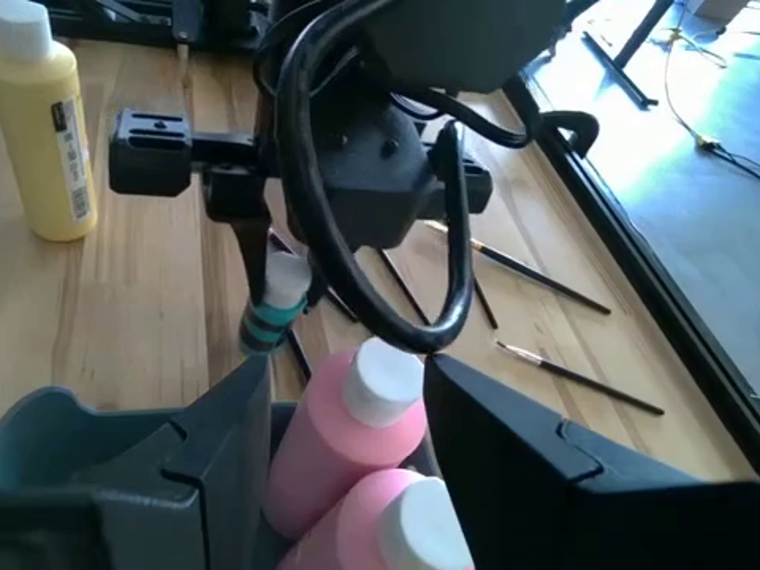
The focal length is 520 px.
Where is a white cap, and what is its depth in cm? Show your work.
Position in the image: (383, 382)
Opposite edges: (351, 371), (413, 402)
Size in the image = sqrt((413 - 351)**2 + (402 - 371)**2) = 69 px
Real size ~ 2.3 cm
Depth = focal length * real size / size in the image = 520 * 2.3 / 69 = 17.3 cm
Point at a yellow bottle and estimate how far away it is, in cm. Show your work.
Position in the image: (29, 62)
Opposite edges: (2, 127), (81, 110)
Size in the image = sqrt((81 - 2)**2 + (127 - 110)**2) = 81 px
Real size ~ 4.7 cm
Depth = focal length * real size / size in the image = 520 * 4.7 / 81 = 30.2 cm
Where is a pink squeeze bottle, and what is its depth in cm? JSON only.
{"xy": [358, 425], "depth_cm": 18.8}
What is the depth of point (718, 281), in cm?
192.0
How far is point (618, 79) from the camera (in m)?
2.819
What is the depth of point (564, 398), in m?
0.395
